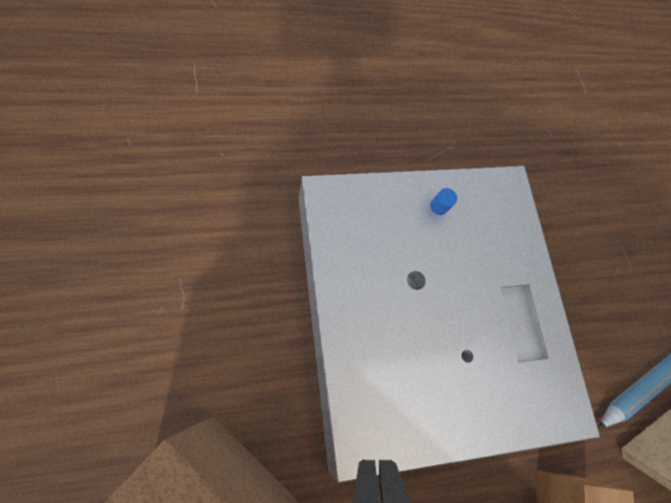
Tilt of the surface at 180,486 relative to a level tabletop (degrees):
0 deg
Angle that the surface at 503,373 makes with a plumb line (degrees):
90 deg
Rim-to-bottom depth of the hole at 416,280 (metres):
0.013 meters
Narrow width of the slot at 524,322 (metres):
0.015 meters
